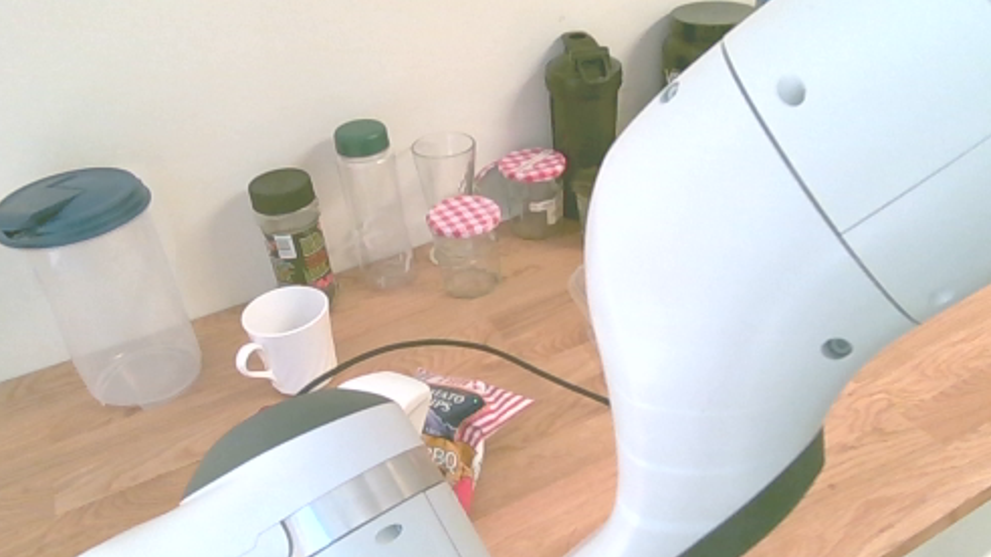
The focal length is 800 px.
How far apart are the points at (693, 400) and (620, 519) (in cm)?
5.8
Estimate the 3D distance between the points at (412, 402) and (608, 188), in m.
0.307
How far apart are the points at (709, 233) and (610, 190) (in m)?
0.038
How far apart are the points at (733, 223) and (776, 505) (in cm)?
9.3
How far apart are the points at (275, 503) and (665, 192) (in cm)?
21.5
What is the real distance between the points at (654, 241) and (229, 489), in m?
0.223
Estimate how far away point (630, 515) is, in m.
0.262
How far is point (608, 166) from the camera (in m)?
0.243
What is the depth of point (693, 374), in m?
0.228
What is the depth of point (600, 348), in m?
0.249
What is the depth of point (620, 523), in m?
0.267
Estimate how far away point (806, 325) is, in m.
0.212
